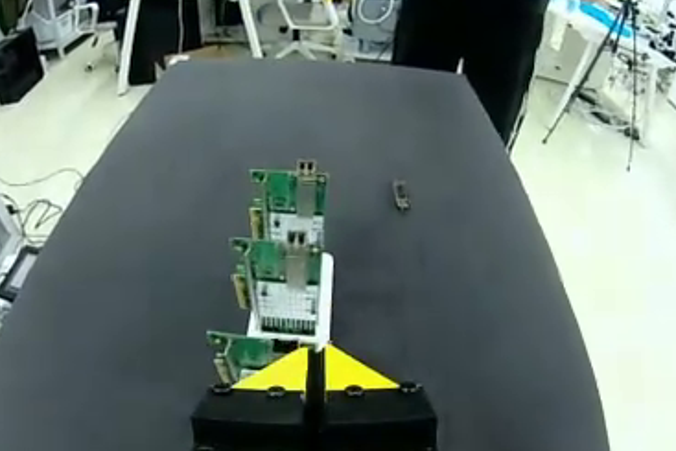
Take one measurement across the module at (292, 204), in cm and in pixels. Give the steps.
Real size ≈ 6.3 cm
Edge pixels: (253, 204), (325, 204)
Size in pixels = 325 - 253 = 72 px
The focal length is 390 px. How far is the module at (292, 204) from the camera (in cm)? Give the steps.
Depth = focal length · real size / size in pixels = 390 · 6.3 / 72 = 34.1 cm
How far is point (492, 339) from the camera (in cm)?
36.5
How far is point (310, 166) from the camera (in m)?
0.31
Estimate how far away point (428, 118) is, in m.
0.66
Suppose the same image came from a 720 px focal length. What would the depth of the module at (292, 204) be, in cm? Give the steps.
Depth = focal length · real size / size in pixels = 720 · 6.3 / 72 = 63.0 cm
